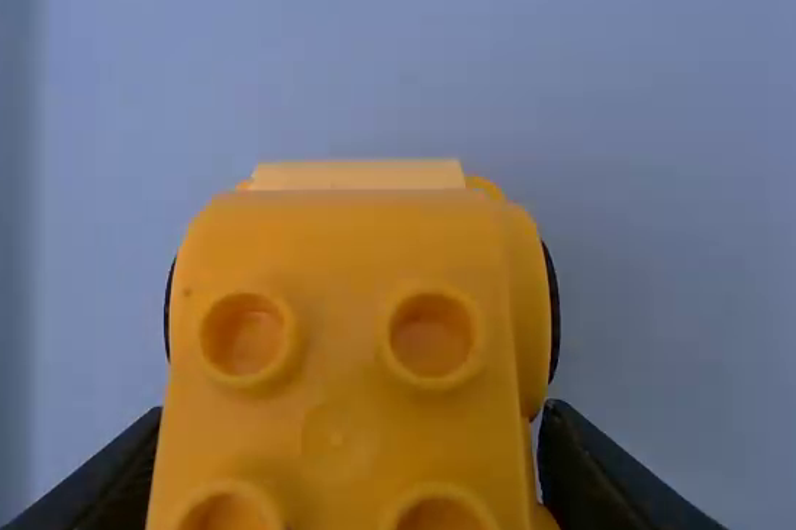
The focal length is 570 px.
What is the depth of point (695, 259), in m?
0.12
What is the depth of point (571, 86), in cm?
13.1
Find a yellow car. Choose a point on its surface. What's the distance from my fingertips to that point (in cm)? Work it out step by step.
Where the fingertips would meet: at (356, 437), depth ≈ 9.5 cm
Yellow car: at (351, 310), depth ≈ 6.4 cm
Forward = object depth − fingertip depth = 6.4 − 9.5 = -3.1 cm
Right of the fingertips ≈ -0.1 cm
Down from the fingertips ≈ -2.6 cm
Total distance = √(forward² + right² + down²) = √((-3.1)² + (-0.1)² + (-2.6)²) = 4.0 cm
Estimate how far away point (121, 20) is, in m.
0.14
